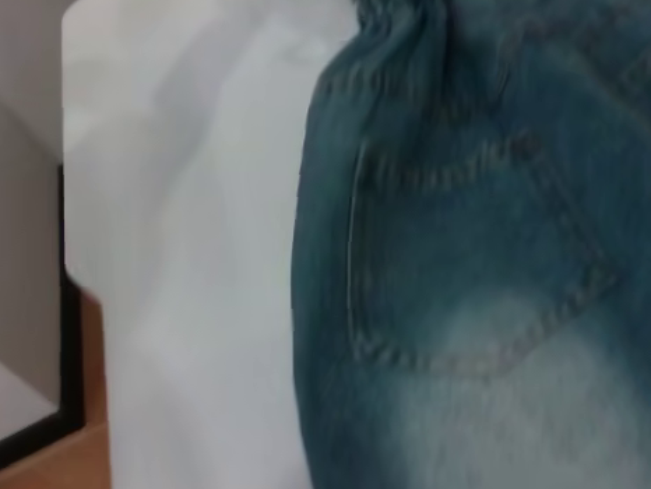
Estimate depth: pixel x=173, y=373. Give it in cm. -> ~43.2 centimetres.
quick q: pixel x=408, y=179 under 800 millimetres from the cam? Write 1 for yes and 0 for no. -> 1
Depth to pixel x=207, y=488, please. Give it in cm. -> ~37.6 centimetres.
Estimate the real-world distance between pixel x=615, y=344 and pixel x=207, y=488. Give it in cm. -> ~18.5 centimetres.
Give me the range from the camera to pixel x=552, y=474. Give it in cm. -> ~31.7 centimetres.
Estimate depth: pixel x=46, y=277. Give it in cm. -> ~167.8 centimetres.
